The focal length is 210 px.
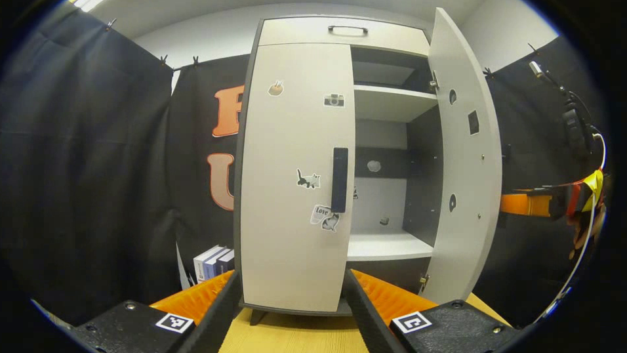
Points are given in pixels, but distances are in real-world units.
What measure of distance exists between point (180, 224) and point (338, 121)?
104.4 cm

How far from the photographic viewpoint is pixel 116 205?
0.593m

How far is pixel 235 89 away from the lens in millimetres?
959

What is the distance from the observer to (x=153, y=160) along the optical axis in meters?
0.840

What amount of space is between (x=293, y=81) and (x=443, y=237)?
0.572 metres

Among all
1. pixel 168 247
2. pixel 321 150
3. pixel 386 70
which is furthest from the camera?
pixel 168 247

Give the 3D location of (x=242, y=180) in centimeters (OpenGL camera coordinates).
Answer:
(-16.3, -1.2, -46.1)

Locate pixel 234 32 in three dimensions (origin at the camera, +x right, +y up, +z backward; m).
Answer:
(-0.483, 1.059, -0.979)

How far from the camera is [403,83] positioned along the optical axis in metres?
0.664

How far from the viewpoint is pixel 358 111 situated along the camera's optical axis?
66.5cm

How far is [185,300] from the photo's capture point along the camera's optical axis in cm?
8.4

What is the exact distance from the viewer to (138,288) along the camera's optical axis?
609 millimetres

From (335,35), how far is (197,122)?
85.9 centimetres

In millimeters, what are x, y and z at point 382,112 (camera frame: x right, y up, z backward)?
(233, 238, -640)

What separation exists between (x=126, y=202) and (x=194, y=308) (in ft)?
3.147

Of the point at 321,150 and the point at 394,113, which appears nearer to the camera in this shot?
the point at 321,150

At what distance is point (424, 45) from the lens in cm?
45.6

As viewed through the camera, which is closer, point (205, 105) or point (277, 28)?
point (277, 28)

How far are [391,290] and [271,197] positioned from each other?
0.383 m

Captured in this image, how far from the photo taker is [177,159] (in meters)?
0.957

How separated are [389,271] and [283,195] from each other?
368mm

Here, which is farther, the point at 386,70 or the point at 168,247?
the point at 168,247

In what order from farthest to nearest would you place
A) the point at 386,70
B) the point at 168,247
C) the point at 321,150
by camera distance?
1. the point at 168,247
2. the point at 386,70
3. the point at 321,150
